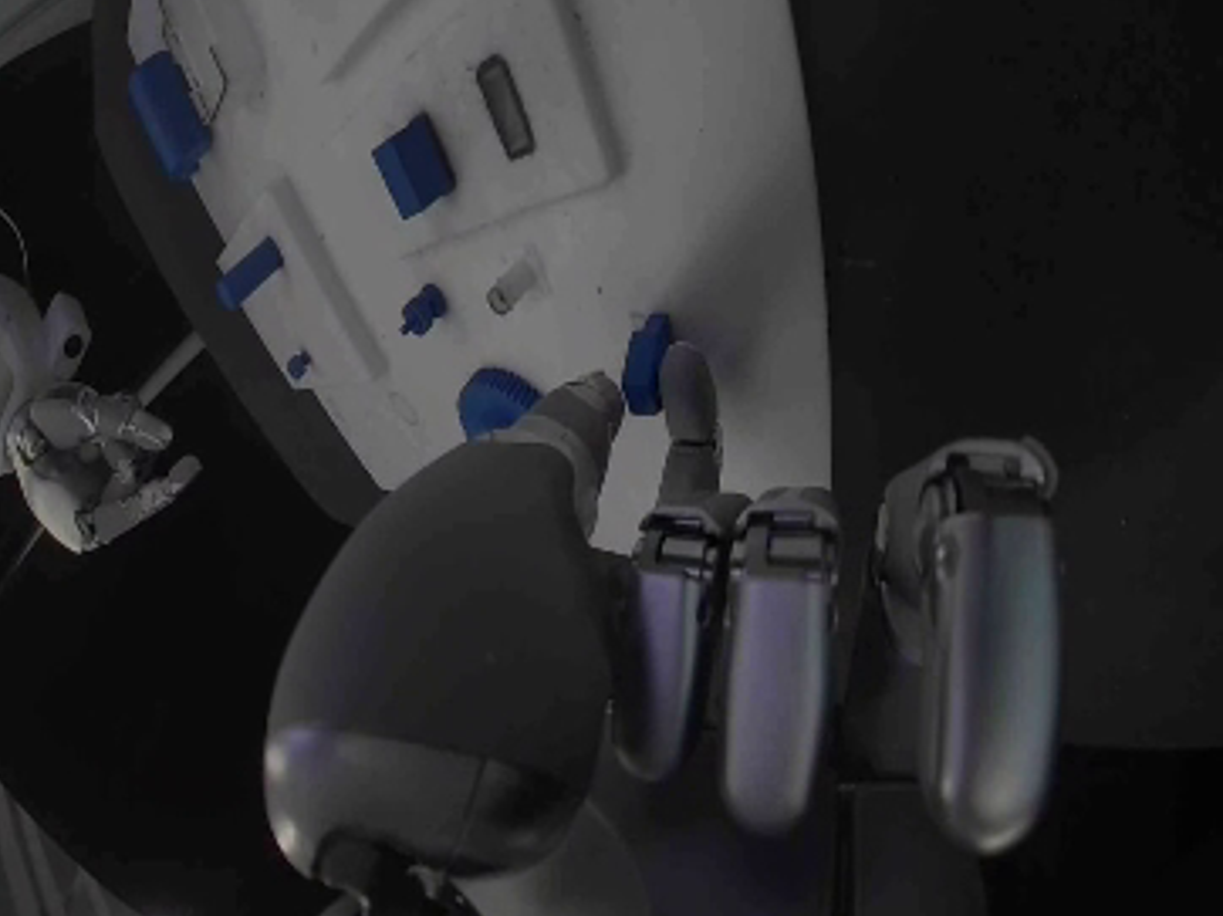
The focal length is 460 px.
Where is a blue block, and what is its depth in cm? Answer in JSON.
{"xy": [417, 174], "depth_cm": 13.1}
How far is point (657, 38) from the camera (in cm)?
9.6
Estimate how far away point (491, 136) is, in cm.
12.5
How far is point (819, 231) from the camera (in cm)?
10.7
